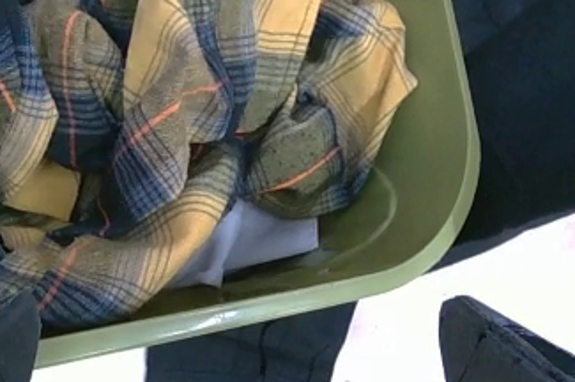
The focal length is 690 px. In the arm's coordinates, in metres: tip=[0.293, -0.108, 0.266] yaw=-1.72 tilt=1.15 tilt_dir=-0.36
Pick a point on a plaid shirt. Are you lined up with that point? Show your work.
Plaid shirt: pixel (71, 25)
Spot straight below the gripper: (134, 339)
Error right in the picture ~ -0.023 m
Error up in the picture ~ 0.116 m
Picture right, in the arm's axes = (cos(yaw), sin(yaw)) = (cos(-1.72), sin(-1.72)) = (-0.149, -0.989)
Picture up, in the arm's axes = (-sin(yaw), cos(yaw)) = (0.989, -0.149)
Move = error right * picture right + error up * picture up = -0.023 * (-0.149, -0.989) + 0.116 * (0.989, -0.149) = (0.118, 0.005) m
Target = tip + move = (0.293, -0.108) + (0.118, 0.005) = (0.411, -0.103) m
Length of the move = sqrt(0.118**2 + 0.005**2) = 0.118 m
Lined up (within 0.02 m)? 0.118 >= 0.02, so no
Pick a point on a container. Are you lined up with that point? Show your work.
Container: pixel (400, 225)
Spot straight below the gripper: (134, 339)
Error right in the picture ~ 0.131 m
Error up in the picture ~ 0.057 m
Picture right, in the arm's axes = (cos(yaw), sin(yaw)) = (cos(-1.72), sin(-1.72)) = (-0.149, -0.989)
Picture up, in the arm's axes = (-sin(yaw), cos(yaw)) = (0.989, -0.149)
Move = error right * picture right + error up * picture up = 0.131 * (-0.149, -0.989) + 0.057 * (0.989, -0.149) = (0.037, -0.138) m
Target = tip + move = (0.293, -0.108) + (0.037, -0.138) = (0.330, -0.246) m
Length of the move = sqrt(0.037**2 + (-0.138)**2) = 0.143 m
Lined up (within 0.02 m)? 0.143 >= 0.02, so no
